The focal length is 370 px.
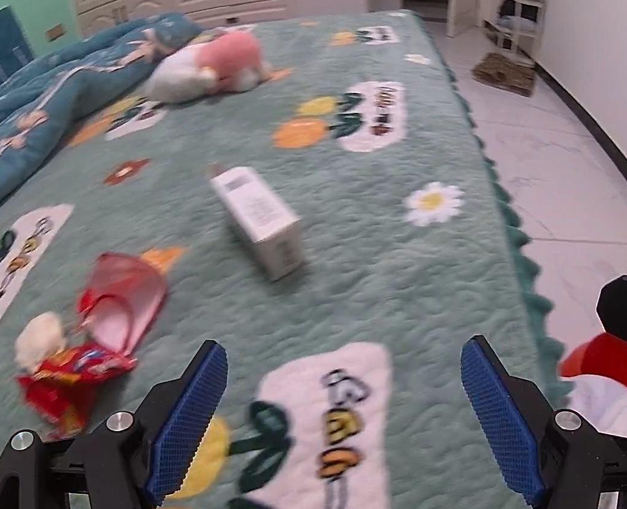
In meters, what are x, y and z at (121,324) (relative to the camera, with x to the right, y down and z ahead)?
(-0.196, 0.071, 0.342)

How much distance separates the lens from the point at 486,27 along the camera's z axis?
115.83 inches

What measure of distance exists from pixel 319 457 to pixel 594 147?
191.5cm

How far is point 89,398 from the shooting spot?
270mm

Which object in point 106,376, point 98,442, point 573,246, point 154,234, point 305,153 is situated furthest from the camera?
point 573,246

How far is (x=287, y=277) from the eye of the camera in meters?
0.37

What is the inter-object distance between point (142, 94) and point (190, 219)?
0.67 metres

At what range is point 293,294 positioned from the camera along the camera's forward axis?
353mm

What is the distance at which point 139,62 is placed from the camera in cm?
94.5

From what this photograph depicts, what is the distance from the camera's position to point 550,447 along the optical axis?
6.5cm

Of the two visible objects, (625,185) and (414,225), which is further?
(625,185)

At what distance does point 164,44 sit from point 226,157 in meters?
0.88

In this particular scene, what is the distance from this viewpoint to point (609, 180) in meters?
1.23

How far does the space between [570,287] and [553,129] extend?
1.05 m

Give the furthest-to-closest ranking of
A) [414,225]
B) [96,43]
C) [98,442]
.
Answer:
1. [96,43]
2. [414,225]
3. [98,442]

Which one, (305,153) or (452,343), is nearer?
(452,343)

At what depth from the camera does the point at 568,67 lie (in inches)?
63.82

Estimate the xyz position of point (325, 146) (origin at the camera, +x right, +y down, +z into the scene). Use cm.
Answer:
(1.7, -15.4, 51.8)

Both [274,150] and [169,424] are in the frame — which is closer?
[169,424]

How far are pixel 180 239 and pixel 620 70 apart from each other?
75.52 inches

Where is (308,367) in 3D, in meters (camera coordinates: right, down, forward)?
(-0.005, 0.092, 0.294)

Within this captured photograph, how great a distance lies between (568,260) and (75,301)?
48.14 inches

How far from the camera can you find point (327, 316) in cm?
32.9
